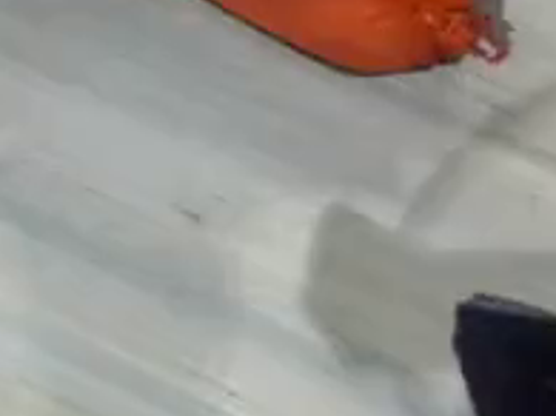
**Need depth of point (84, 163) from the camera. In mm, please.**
442mm

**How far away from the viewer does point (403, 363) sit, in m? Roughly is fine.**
0.42m

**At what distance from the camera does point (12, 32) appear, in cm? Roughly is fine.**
44cm

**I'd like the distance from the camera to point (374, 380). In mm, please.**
420mm

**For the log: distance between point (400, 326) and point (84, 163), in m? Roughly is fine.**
0.15m

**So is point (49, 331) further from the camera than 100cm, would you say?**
no

